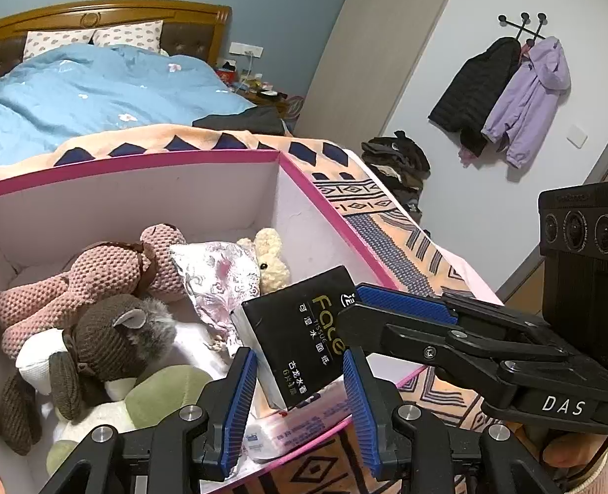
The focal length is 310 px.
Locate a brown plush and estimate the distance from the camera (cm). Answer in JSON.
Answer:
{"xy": [117, 335], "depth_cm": 15.0}

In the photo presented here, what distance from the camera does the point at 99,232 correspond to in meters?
0.237

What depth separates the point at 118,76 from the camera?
1029 mm

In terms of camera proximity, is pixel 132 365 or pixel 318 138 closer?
pixel 132 365

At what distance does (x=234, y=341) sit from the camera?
0.198 meters

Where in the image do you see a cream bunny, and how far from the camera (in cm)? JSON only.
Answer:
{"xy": [271, 256], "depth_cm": 27.3}

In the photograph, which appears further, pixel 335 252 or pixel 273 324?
pixel 335 252

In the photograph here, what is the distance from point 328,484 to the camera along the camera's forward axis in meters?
0.183

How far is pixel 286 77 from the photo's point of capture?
7.093 feet

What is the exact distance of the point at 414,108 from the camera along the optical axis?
1616 mm

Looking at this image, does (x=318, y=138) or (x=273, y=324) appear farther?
(x=318, y=138)

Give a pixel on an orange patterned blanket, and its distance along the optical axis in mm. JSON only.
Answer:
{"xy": [340, 474], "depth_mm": 192}

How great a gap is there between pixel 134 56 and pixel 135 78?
0.216 meters

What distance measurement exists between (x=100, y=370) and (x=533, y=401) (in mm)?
214

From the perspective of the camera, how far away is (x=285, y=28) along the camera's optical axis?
183.9 cm

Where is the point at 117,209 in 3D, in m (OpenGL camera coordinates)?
(-0.165, 0.038, -0.235)

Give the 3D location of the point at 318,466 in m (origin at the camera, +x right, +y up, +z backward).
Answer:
(0.011, -0.169, -0.193)

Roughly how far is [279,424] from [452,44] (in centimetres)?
192.4

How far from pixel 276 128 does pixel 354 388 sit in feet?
2.534

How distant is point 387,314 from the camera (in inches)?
4.48

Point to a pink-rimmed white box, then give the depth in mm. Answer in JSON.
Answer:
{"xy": [127, 162], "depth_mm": 215}

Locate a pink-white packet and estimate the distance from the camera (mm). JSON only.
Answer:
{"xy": [216, 276], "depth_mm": 213}

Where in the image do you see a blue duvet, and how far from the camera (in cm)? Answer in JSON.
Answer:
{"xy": [77, 98], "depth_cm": 77.0}
